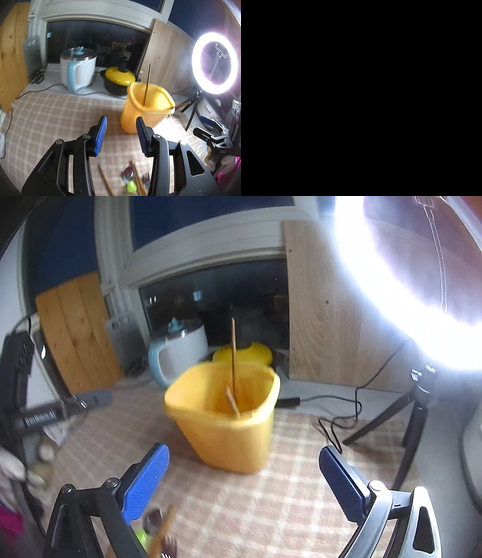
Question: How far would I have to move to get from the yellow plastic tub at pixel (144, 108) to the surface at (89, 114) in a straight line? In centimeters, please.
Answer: 20.5

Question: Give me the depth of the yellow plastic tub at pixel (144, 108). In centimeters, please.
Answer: 20.5

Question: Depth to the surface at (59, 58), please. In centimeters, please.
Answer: 46.5

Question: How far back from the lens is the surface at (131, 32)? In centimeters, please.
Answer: 43.2

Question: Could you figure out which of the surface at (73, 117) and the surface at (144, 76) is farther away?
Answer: surface at (144, 76)

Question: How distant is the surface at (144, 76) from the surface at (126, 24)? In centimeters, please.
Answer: 30.0

